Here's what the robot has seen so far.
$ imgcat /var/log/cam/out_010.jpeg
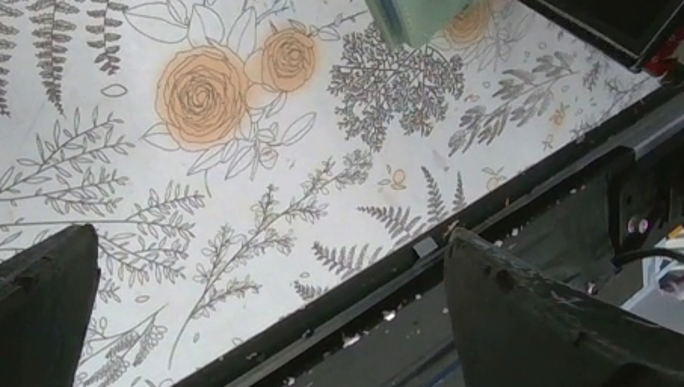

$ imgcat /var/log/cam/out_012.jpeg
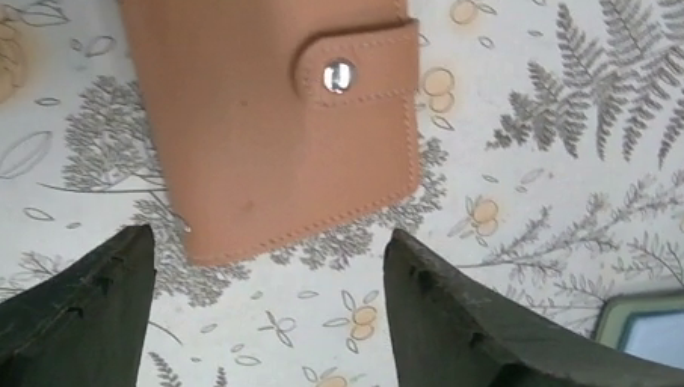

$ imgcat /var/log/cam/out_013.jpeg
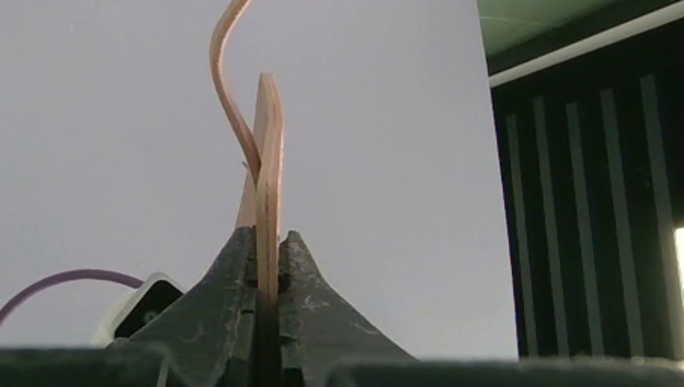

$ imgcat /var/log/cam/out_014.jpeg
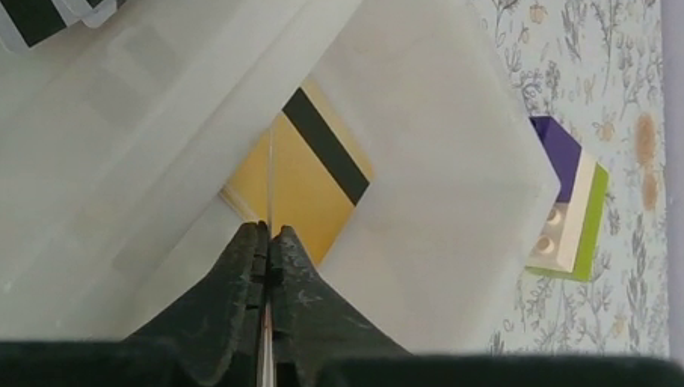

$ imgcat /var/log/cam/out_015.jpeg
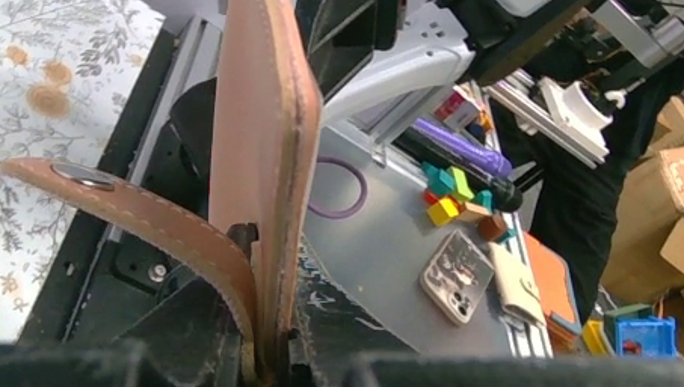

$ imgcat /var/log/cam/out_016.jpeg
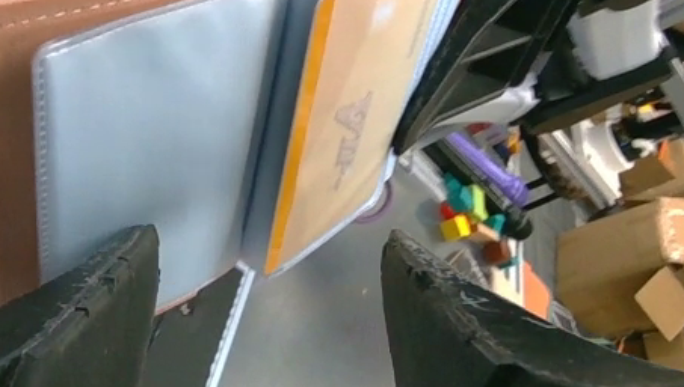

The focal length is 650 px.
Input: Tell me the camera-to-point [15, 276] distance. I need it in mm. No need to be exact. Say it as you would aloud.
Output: one hundred sixteen millimetres
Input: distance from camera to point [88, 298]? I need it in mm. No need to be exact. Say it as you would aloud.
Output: ninety-five millimetres
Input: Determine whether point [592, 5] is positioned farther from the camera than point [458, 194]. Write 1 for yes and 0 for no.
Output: 0
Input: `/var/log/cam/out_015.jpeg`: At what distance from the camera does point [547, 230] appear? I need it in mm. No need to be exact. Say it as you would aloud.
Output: one thousand five hundred twenty-two millimetres
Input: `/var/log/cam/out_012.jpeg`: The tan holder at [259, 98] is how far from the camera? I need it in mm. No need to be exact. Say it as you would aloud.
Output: one hundred seventy-nine millimetres
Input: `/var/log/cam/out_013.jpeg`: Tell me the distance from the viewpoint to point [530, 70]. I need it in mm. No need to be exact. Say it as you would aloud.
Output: three thousand one hundred ninety-four millimetres
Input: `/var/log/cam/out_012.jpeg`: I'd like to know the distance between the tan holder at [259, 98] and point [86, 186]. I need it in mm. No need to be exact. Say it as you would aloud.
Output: sixty-one millimetres
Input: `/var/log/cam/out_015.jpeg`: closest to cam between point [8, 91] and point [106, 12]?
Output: point [8, 91]
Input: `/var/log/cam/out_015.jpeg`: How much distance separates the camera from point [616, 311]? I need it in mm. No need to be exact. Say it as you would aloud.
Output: three thousand ninety-seven millimetres
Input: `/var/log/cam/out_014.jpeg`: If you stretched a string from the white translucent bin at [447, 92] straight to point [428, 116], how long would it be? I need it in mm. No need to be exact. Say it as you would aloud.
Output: fifteen millimetres
